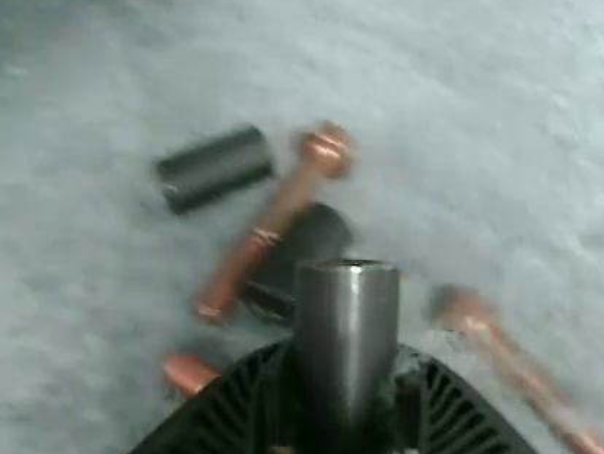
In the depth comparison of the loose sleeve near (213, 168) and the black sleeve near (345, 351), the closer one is the black sleeve.
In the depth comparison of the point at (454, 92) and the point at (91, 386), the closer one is the point at (91, 386).
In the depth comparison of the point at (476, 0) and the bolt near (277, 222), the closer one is the bolt near (277, 222).
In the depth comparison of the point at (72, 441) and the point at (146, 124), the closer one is the point at (72, 441).
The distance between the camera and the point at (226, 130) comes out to 0.22 metres.
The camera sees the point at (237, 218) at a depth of 0.20 metres.
